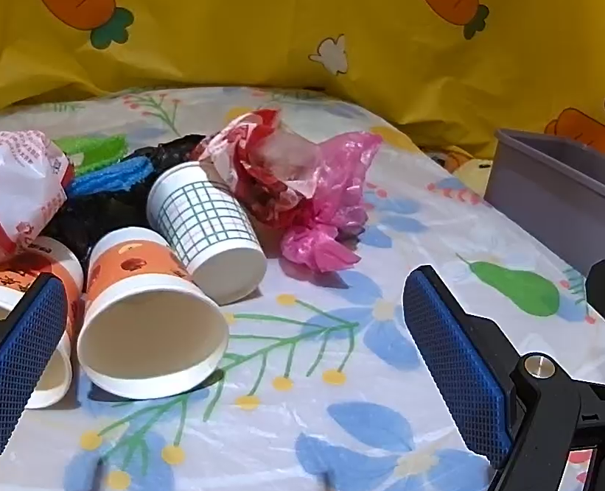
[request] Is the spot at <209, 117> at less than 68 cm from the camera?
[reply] Yes.
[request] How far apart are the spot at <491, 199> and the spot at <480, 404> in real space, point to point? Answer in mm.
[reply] Roughly 413 mm in a straight line.
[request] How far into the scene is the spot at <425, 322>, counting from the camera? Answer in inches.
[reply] Around 4.2 in.
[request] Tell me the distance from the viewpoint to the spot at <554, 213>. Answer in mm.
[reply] Roughly 378 mm from the viewpoint.
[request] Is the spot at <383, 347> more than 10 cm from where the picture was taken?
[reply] Yes.
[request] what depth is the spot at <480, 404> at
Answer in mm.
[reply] 81 mm or so.
